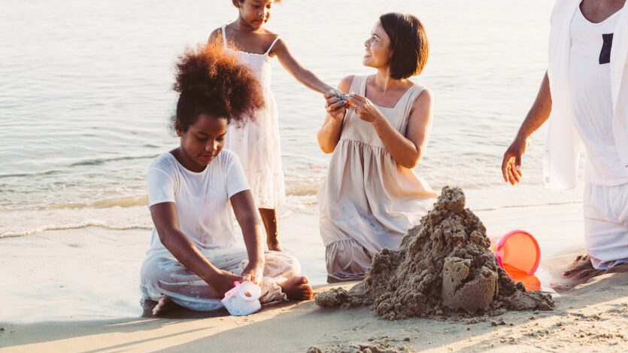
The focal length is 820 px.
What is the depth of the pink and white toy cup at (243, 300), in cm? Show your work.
Edges: (221, 300), (259, 300)
Physical size ≈ 18.1 cm
Size in pixels = 259 - 221 = 38 px
Distance from the camera = focal length · physical size / size in pixels = 820 · 18.1 / 38 = 390.6 cm
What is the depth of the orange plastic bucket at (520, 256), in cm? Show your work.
Edges: (526, 231), (527, 290)
Physical size ≈ 32.5 cm
Size in pixels = √((527 - 526)² + (290 - 231)²) = 59 px
Distance from the camera = focal length · physical size / size in pixels = 820 · 32.5 / 59 = 451.7 cm
